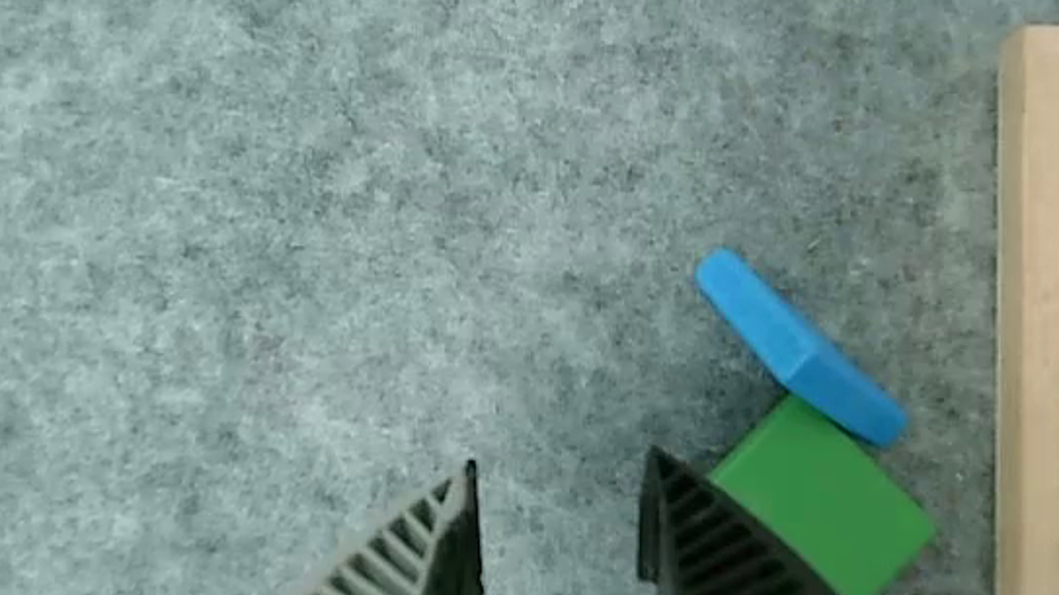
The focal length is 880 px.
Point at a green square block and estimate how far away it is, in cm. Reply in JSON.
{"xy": [794, 473], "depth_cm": 15.7}
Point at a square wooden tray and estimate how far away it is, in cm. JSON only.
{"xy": [1056, 65], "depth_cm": 16.9}
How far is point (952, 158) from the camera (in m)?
0.176
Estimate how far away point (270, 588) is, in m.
0.165
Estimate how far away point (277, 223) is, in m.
0.170
